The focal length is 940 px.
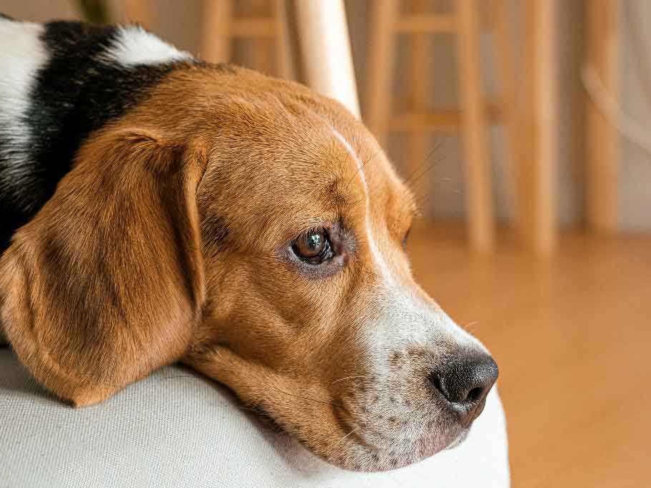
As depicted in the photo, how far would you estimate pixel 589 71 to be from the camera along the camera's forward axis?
448 centimetres

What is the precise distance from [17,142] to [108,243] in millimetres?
247

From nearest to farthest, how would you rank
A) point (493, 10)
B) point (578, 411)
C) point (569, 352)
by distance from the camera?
1. point (578, 411)
2. point (569, 352)
3. point (493, 10)

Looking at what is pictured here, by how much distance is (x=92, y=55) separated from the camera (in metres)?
1.32

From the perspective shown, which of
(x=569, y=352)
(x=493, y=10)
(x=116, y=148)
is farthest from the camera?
(x=493, y=10)

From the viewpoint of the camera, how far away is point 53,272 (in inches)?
41.3

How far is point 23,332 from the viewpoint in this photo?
1030mm

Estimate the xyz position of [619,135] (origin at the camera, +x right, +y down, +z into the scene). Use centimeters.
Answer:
(139, -52, 448)

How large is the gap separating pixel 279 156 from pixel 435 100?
13.1 ft

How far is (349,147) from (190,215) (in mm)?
241

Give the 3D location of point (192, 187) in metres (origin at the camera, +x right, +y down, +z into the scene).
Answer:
(-0.16, -0.07, 1.11)

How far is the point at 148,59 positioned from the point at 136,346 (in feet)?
1.60

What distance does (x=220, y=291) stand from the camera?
1.14m

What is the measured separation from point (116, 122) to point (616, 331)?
6.53 ft

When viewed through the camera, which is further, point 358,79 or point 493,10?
point 358,79

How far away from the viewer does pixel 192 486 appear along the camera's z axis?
37.3 inches

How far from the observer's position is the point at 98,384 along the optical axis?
1.02 m

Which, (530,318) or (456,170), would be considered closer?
(530,318)

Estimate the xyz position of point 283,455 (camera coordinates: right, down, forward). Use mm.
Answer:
(-49, 244, 1082)

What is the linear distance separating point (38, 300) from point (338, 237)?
14.7 inches

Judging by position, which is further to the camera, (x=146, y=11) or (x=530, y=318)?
(x=146, y=11)

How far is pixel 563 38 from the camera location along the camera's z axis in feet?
15.1

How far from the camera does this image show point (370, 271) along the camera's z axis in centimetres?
121
